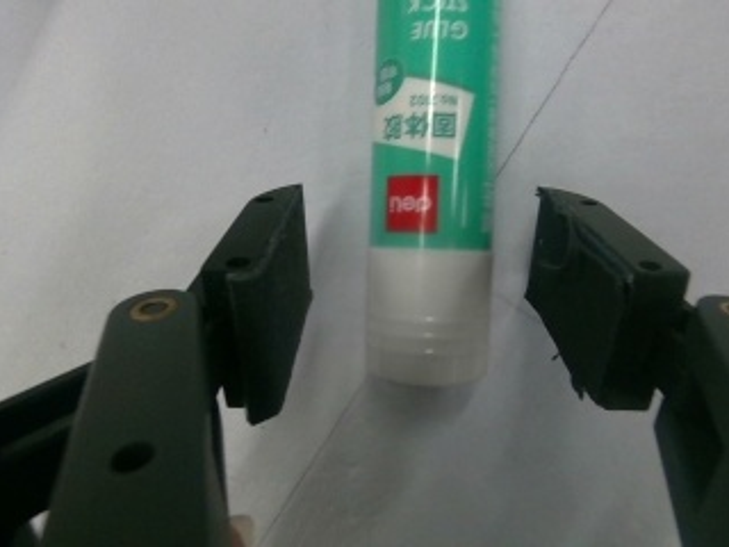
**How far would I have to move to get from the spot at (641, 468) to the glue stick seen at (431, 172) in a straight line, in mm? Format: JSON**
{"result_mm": 85}

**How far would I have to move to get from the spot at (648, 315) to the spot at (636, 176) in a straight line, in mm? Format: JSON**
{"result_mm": 49}

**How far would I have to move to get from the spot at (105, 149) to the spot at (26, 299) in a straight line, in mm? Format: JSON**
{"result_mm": 44}

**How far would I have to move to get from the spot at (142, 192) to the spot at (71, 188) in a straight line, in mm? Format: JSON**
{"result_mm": 18}

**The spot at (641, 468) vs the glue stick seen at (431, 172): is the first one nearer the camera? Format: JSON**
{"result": false}

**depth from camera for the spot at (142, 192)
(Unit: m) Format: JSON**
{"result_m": 0.122}

